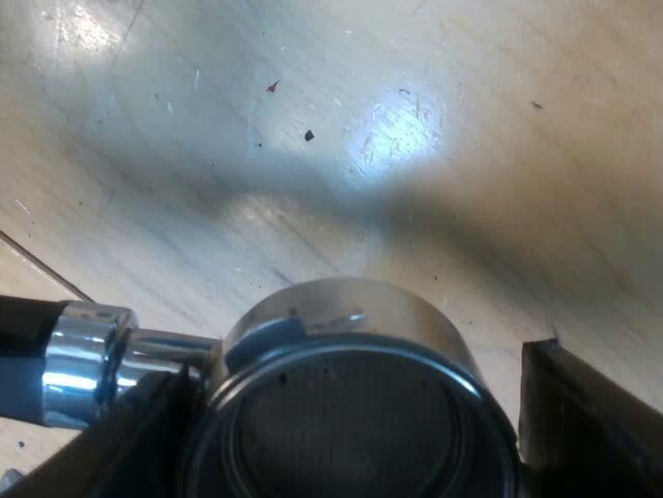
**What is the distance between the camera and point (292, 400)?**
12 cm

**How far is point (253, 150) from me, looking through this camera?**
25 cm

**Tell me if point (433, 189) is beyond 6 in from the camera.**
yep

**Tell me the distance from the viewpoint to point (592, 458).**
9 cm

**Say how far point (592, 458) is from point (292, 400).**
5 cm

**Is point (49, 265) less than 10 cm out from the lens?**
nope

